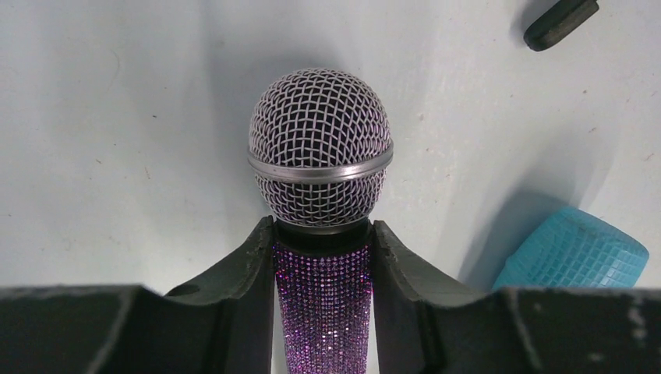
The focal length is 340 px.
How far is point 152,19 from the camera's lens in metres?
0.123

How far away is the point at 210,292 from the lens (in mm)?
74

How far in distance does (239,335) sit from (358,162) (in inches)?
2.25

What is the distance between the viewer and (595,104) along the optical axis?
0.150 meters

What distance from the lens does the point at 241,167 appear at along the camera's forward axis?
0.487 feet

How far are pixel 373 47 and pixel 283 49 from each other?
36 millimetres

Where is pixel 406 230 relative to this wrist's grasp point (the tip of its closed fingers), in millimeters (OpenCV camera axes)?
(38, 2, 19)

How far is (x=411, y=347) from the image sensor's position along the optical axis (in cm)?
6.9

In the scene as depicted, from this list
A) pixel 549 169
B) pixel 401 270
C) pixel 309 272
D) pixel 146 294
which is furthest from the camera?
pixel 549 169

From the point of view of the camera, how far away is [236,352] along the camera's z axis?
0.066 m

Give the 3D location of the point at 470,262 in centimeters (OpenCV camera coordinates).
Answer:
(7.4, 4.1, 18.0)

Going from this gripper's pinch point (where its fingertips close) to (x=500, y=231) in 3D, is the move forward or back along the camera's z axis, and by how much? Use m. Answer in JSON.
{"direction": "forward", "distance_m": 0.024}

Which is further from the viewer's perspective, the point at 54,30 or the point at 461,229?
the point at 461,229

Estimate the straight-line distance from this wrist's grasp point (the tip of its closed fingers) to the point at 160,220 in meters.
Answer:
0.079

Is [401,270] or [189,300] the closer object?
[189,300]

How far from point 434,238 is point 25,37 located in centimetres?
19.0

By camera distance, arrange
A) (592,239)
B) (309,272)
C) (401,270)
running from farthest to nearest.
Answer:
(592,239), (309,272), (401,270)

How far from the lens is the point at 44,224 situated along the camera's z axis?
0.151m

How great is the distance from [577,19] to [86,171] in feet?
0.674

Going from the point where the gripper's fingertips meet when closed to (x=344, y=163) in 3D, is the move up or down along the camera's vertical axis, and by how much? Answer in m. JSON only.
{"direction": "up", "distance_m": 0.026}

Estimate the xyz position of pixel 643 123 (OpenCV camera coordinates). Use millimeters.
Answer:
(145, -30, 156)

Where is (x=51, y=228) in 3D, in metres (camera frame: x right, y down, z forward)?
(-0.130, 0.019, 0.152)

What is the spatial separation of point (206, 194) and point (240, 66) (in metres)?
0.058

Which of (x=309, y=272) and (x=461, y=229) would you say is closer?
(x=309, y=272)

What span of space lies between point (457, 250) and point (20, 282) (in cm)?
21.9

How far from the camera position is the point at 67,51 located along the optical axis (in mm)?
125

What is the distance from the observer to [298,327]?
5.19 inches
